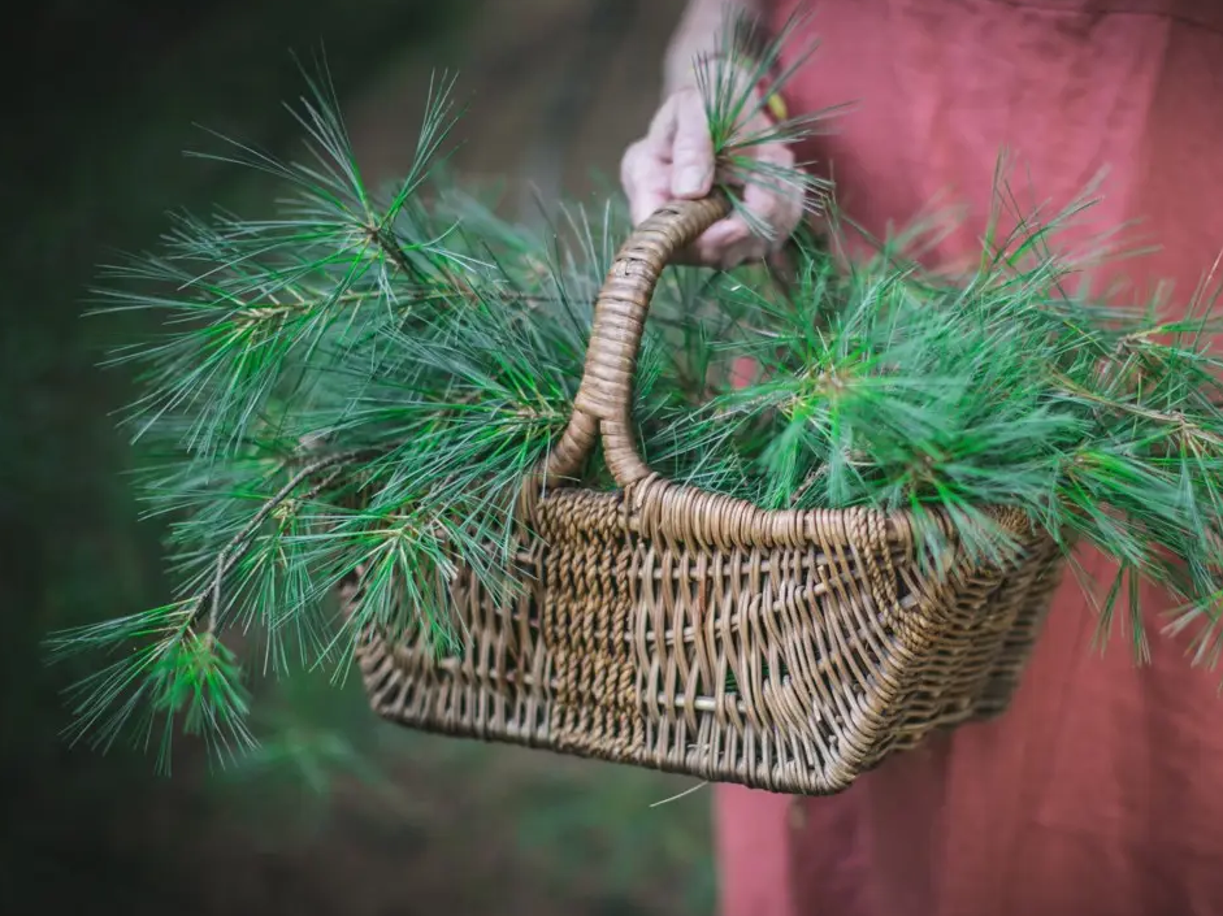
Q1. Pick the nearer of the wicker basket and the spot at pixel (901, 17).
A1. wicker basket

Q2. Find the depth of the spot at pixel (1076, 65). Give it in cm. Digits only.
A2. 110.6

Q3. I need to know which is nearer the camera, the spot at pixel (485, 524) or the spot at pixel (1071, 76).
A3. spot at pixel (485, 524)

